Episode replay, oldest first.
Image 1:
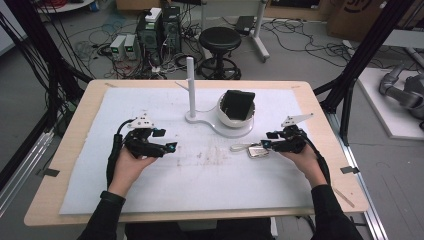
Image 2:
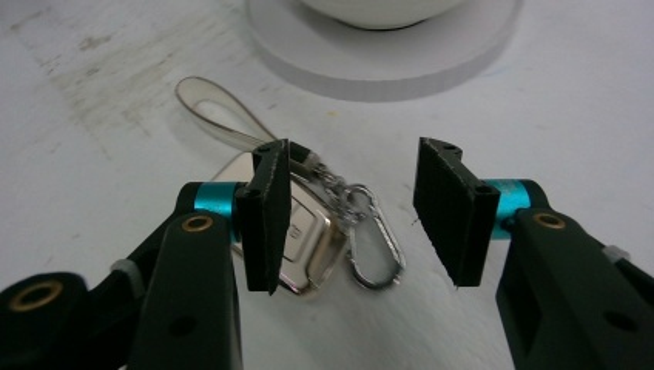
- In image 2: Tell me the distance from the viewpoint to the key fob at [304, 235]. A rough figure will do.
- 126 millimetres.
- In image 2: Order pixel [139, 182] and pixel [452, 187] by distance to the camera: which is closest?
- Pixel [452, 187].
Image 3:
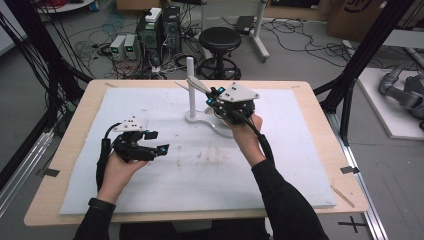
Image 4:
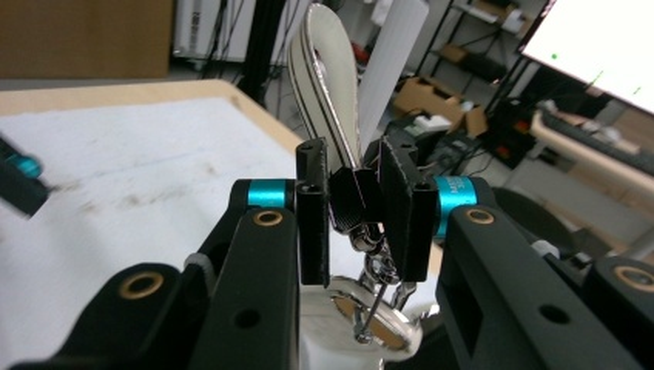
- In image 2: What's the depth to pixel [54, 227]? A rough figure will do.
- 157 millimetres.
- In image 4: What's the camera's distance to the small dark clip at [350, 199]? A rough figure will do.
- 114 millimetres.
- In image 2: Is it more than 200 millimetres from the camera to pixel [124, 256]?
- No.
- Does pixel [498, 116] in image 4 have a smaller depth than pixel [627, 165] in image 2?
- No.
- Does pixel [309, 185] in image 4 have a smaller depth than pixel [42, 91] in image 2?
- Yes.
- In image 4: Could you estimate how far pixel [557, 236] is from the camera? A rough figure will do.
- 1001 millimetres.
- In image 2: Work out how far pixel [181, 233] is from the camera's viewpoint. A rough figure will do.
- 70 millimetres.
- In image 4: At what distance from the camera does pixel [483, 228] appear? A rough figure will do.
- 67 millimetres.
